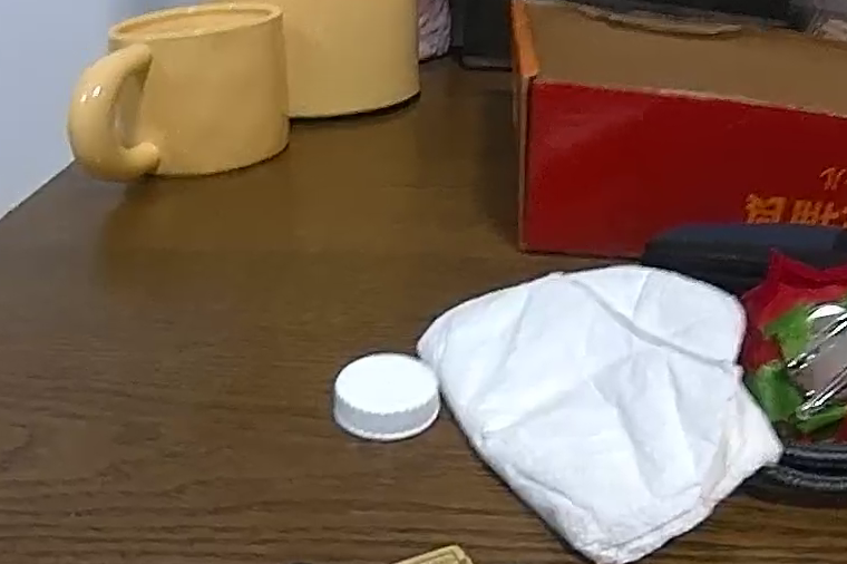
Would a hand coming straight in from the left edge of the frame pass the white cap at (387, 398)'s horizontal position before reaching the yellow mug's?
no
If the yellow mug were nudged slightly to the right from the camera's view, would the yellow mug and the white cap at (387, 398) end up further apart or closer together?
closer together
If you index the photo as a matrix with rows counted from the top, does the yellow mug sit in a later row than the white cap at (387, 398)?
no
Does reaching the white cap at (387, 398) with the camera take a longer move than reaching the yellow mug?
no
